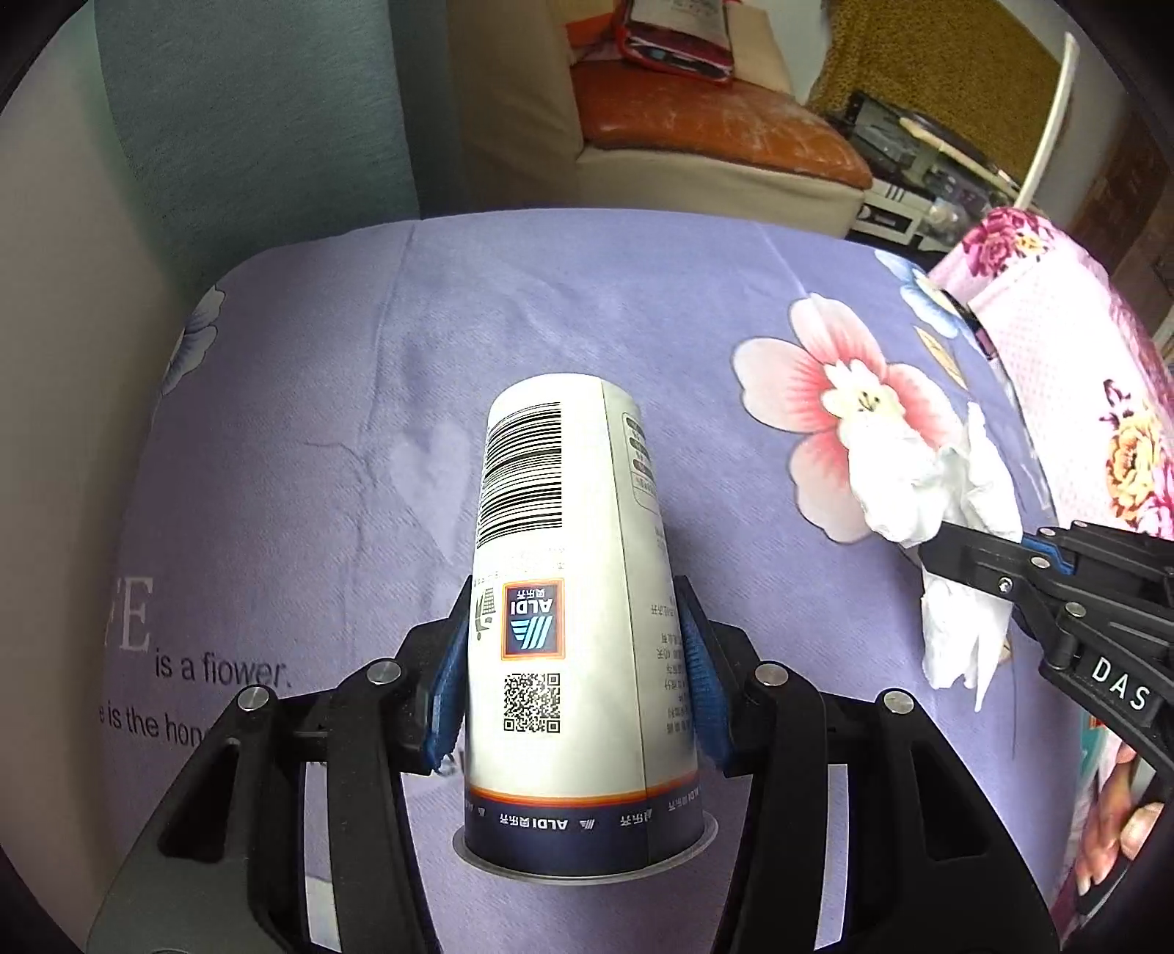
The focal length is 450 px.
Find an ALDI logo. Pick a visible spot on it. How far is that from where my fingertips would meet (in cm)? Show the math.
Where the fingertips would meet: at (573, 594), depth ≈ 13.1 cm
ALDI logo: at (535, 620), depth ≈ 8.0 cm
Forward = object depth - fingertip depth = 8.0 - 13.1 = -5.1 cm
Right of the fingertips ≈ -0.7 cm
Down from the fingertips ≈ -0.8 cm
Total distance = √(forward² + right² + down²) = √((-5.1)² + (-0.7)² + (-0.8)²) = 5.2 cm
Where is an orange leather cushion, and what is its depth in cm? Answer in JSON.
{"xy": [704, 139], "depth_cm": 60.1}
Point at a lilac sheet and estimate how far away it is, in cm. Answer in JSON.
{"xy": [308, 410], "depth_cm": 18.7}
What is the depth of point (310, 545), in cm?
16.1
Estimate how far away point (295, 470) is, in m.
0.175
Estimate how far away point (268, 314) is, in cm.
21.5
